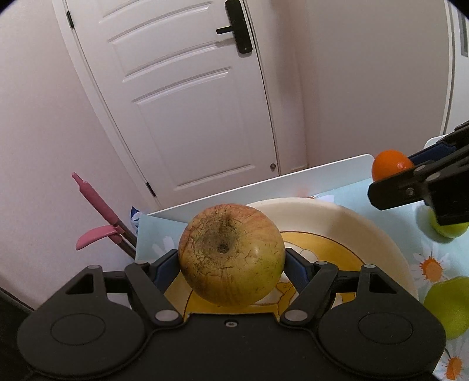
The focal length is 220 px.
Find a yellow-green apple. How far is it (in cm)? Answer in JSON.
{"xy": [231, 255], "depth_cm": 12.0}
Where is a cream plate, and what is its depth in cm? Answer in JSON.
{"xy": [366, 231], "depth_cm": 15.5}
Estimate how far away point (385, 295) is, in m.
0.06
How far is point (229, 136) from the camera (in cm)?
109.2
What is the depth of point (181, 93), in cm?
90.1
